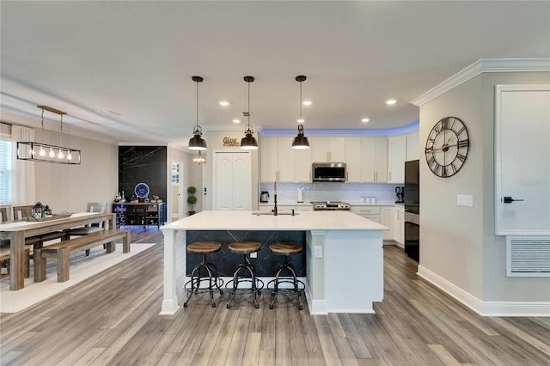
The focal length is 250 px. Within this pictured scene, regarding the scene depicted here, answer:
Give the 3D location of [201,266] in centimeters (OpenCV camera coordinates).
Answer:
(-89, 101, 300)

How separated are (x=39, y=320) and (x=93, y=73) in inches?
105

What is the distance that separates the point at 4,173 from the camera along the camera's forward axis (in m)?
4.52

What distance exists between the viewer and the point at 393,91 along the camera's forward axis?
133 inches

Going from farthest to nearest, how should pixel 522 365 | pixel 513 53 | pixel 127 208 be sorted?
pixel 127 208
pixel 513 53
pixel 522 365

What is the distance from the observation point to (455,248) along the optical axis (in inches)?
118

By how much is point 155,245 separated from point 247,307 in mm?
3581

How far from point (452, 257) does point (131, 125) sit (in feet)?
20.5

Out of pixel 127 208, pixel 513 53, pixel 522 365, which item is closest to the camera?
pixel 522 365

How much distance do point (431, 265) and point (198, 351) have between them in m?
3.16

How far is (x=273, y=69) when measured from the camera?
2.71 m

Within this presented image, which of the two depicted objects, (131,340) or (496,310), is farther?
(496,310)

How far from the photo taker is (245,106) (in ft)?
13.1

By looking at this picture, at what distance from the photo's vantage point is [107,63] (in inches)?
102

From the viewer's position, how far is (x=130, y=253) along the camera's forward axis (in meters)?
4.88

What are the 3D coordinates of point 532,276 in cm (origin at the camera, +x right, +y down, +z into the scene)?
(267, 97, 258)

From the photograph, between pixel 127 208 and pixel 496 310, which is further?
pixel 127 208

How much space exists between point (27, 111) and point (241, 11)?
4739mm

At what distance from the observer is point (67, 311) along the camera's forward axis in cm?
265

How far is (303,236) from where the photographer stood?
3283 mm

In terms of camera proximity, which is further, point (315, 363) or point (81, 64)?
point (81, 64)

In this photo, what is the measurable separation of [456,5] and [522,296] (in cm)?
290

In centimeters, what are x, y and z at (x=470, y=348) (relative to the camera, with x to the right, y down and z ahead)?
(162, 137, 205)
